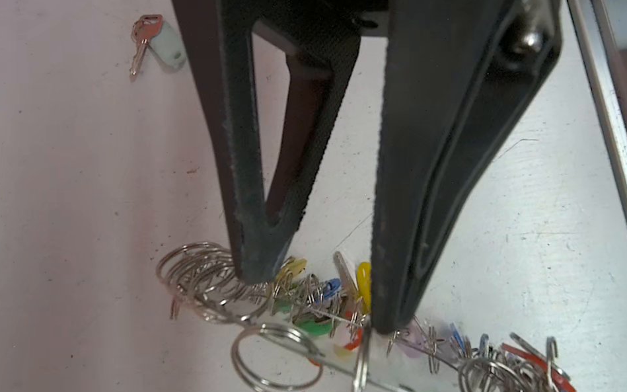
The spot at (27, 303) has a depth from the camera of 34cm.
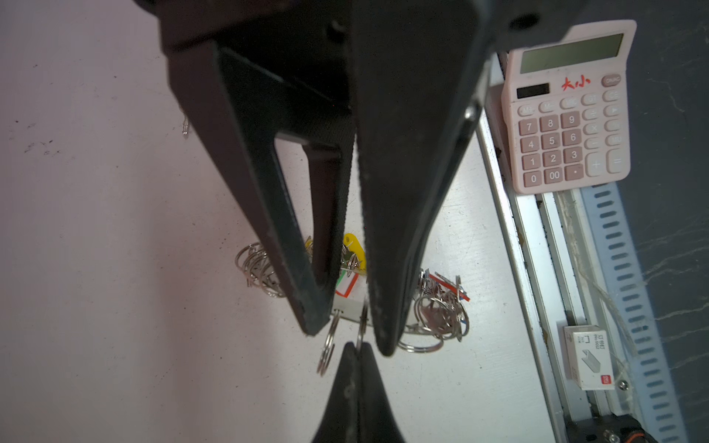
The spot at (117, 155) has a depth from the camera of 31cm.
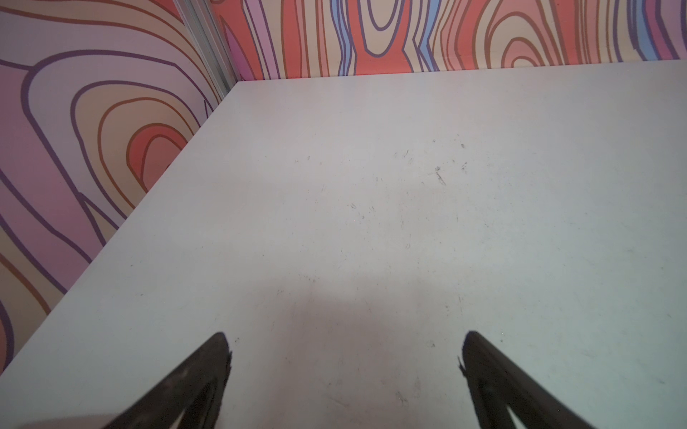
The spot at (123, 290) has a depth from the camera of 20cm.
